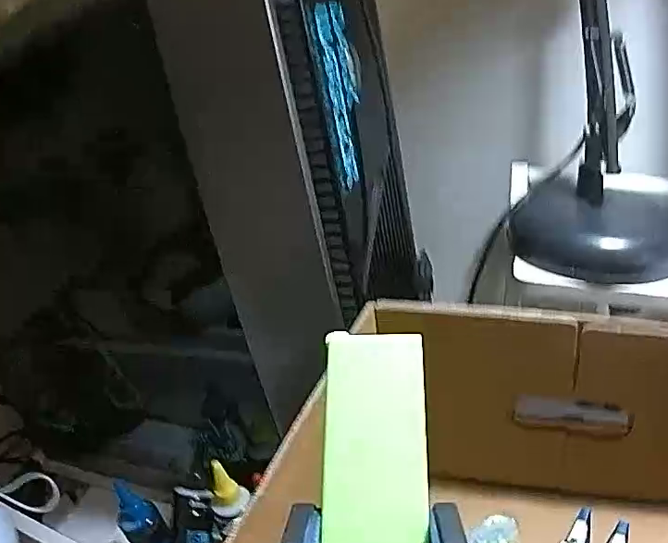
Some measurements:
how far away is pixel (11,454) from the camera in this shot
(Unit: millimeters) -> 679 millimetres
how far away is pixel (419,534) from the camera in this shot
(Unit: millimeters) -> 104 millimetres
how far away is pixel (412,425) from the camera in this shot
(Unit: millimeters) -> 119 millimetres
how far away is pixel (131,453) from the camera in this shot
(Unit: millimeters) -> 593 millimetres
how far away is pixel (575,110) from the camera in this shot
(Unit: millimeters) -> 500 millimetres
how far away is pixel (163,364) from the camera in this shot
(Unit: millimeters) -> 484 millimetres
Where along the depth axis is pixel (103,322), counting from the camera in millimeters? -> 484 millimetres
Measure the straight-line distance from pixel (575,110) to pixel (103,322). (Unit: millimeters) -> 476 millimetres
